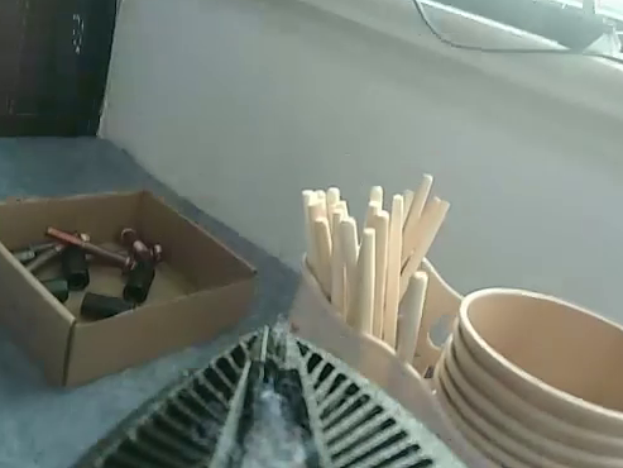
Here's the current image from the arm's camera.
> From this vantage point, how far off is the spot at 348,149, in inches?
20.0 inches or so.
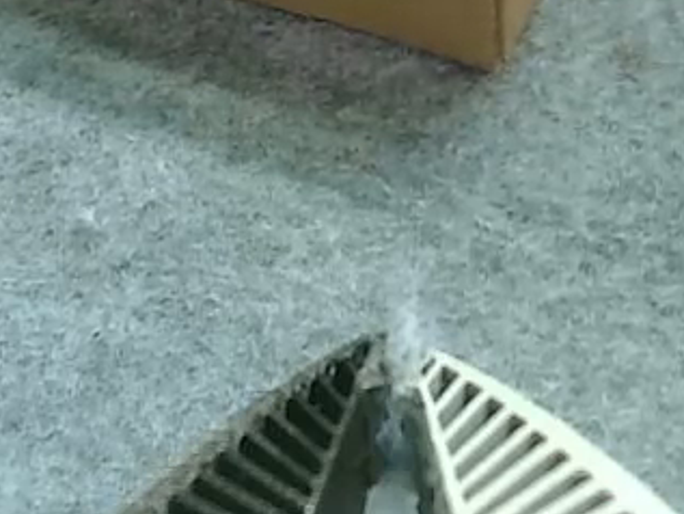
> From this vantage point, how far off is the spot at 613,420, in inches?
7.3 inches or so.
